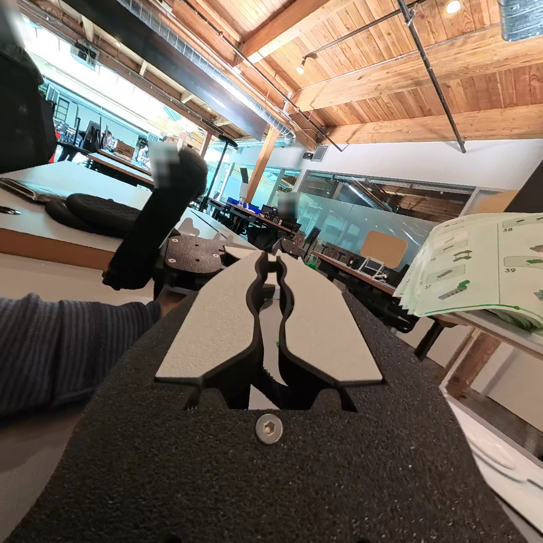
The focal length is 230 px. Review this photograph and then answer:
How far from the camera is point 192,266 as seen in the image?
18.6 centimetres

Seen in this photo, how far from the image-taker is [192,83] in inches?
164.86

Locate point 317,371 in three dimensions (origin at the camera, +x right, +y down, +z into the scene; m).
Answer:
(0.013, 0.029, 0.065)

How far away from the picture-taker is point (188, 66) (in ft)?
13.205

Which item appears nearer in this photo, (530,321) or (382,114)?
(530,321)

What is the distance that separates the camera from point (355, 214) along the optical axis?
465.2 cm

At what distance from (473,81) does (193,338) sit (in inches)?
177.59

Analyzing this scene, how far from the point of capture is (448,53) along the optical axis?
8.292 feet

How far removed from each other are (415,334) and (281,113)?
502.1 centimetres

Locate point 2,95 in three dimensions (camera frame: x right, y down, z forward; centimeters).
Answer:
(-95.6, -62.5, 80.9)

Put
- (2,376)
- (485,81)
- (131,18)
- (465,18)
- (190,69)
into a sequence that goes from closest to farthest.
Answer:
(2,376)
(465,18)
(485,81)
(131,18)
(190,69)

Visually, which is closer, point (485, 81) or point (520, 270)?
point (520, 270)

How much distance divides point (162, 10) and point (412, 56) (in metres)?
3.629

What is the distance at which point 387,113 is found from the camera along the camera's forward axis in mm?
4154

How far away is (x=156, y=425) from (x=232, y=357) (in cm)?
2.4

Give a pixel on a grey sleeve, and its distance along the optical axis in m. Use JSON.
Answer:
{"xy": [58, 338], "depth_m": 0.142}

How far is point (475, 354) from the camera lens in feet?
6.117

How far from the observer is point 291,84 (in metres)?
4.539
